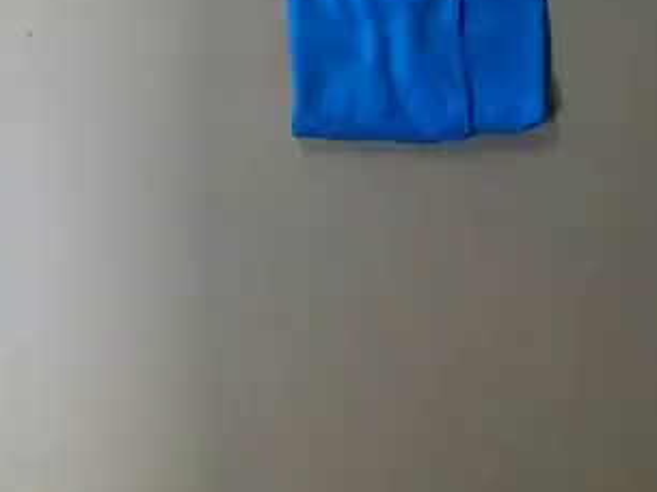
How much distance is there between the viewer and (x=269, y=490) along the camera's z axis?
62.3 centimetres

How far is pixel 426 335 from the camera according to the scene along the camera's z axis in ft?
1.99

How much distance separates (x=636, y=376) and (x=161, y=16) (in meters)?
0.42

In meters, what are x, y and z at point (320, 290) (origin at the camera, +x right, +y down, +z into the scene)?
(-0.006, 0.031, 0.596)

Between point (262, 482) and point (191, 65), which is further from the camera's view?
point (262, 482)

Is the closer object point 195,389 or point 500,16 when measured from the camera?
point 500,16

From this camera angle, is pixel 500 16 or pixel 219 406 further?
pixel 219 406

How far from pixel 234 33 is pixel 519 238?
9.57 inches

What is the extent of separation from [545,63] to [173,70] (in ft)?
0.82

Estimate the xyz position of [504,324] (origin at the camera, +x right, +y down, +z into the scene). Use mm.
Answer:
(124, 56, 605)

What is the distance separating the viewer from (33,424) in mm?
608

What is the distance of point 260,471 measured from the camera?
62.0 cm

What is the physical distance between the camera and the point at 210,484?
62.1 cm

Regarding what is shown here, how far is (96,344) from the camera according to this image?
0.60 meters

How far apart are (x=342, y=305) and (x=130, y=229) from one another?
15.9 centimetres

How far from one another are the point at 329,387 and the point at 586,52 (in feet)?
0.96

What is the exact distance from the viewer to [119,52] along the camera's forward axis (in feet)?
1.84

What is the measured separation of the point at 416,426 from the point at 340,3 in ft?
1.00

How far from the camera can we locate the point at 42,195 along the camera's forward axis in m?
0.58

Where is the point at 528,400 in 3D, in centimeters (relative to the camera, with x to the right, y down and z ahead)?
(14.3, 11.2, 61.6)

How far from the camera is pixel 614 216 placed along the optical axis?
1.946 ft
